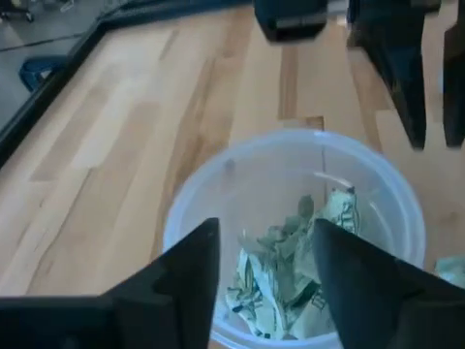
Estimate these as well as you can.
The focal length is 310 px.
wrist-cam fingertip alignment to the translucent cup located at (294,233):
19 mm to the right and 28 mm down
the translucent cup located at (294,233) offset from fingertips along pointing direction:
48 mm
